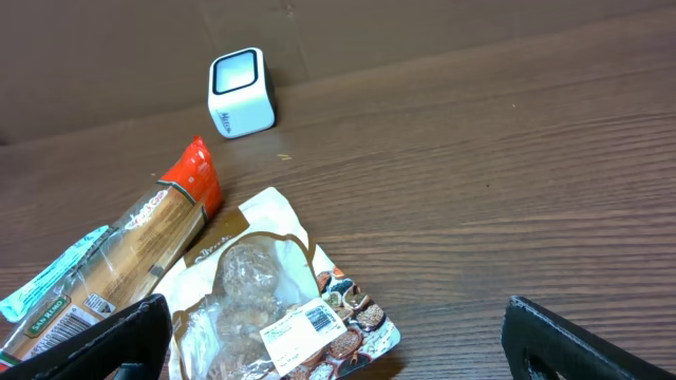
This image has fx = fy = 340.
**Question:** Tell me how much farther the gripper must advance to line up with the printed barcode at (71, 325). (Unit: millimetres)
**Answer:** 121 millimetres

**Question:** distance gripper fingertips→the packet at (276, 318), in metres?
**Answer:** 0.159 metres

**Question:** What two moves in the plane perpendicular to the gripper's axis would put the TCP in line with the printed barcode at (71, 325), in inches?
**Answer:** left: 8.0 inches / down: 5.3 inches

